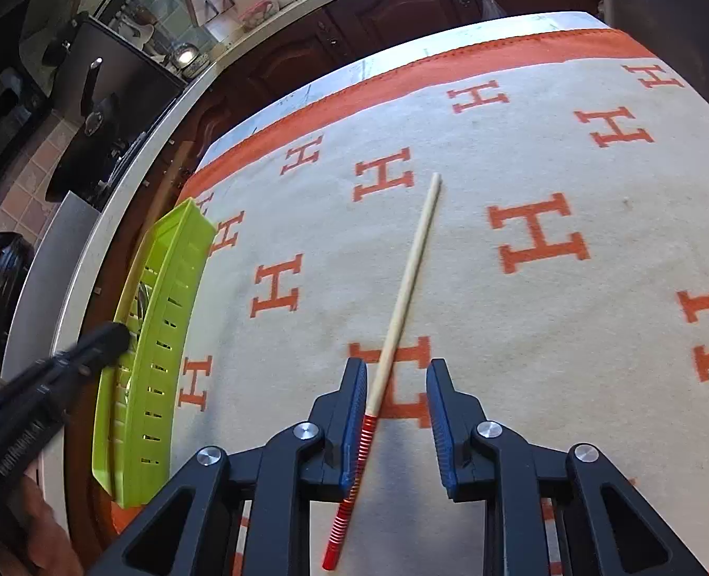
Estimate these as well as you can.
Looking through the camera, the orange-and-cream H-patterned cloth at [563, 351] is about 0.117 meters away.
The photo places the green utensil tray at [165, 330] at a depth of 0.250 meters.
The orange-and-cream H-patterned cloth at [563, 351] lies at a distance from the green utensil tray at [165, 330] of about 0.293 meters.
The pale chopstick at [407, 278] lies at roughly 0.173 meters from the camera.
